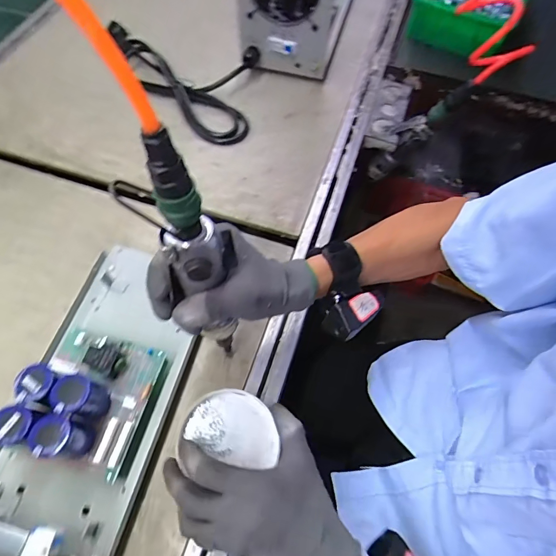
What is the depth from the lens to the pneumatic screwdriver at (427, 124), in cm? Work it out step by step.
Edge pixels: (367, 173), (473, 81)
Actual size across the view ~ 23.1 cm
Size in the image = sqrt((473 - 367)**2 + (173 - 81)**2) = 140 px
Focal length ~ 380 px
Depth = focal length * actual size / size in the image = 380 * 23.1 / 140 = 62.7 cm
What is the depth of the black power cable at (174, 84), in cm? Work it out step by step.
Edge pixels: (107, 30), (260, 58)
Actual size across the view ~ 26.7 cm
Size in the image = sqrt((260 - 107)**2 + (58 - 30)**2) = 156 px
Depth = focal length * actual size / size in the image = 380 * 26.7 / 156 = 65.0 cm
